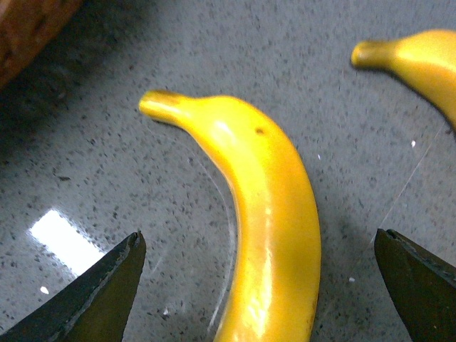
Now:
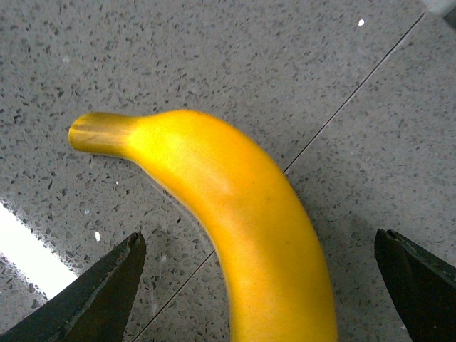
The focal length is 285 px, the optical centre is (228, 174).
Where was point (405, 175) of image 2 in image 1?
out of view
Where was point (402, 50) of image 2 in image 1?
out of view
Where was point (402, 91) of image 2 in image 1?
out of view
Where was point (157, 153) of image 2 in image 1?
[427, 52]
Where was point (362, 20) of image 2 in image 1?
out of view
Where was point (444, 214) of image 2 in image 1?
out of view
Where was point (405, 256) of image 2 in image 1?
on the gripper
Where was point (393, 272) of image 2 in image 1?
on the gripper
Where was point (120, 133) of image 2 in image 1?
[390, 48]
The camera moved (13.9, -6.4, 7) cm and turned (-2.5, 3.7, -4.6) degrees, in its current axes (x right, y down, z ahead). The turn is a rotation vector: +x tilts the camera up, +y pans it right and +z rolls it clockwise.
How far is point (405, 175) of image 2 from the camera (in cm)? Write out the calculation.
In image 1: out of view, so can't triangulate
Depth: about 14.8 cm
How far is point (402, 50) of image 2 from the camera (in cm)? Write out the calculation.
In image 1: out of view, so can't triangulate
Depth: about 17.2 cm
